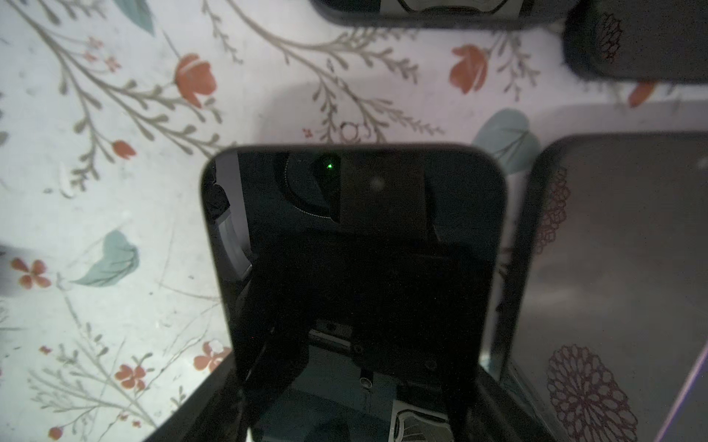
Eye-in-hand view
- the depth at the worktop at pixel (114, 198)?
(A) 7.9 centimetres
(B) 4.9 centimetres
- A
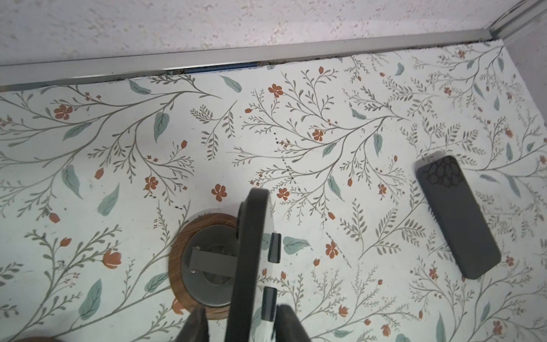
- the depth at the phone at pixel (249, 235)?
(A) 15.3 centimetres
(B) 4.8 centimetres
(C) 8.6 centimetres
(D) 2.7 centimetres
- C
